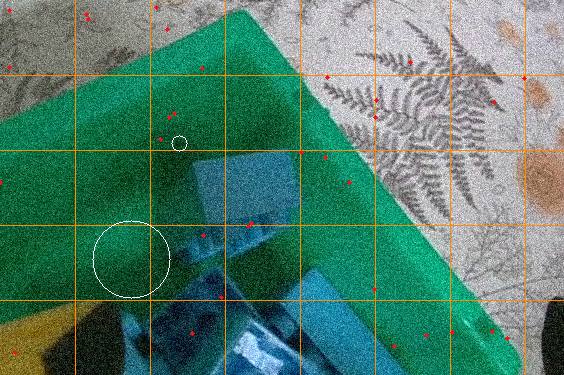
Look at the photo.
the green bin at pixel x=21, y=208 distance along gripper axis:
7 cm
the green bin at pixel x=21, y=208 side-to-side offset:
left by 9 cm
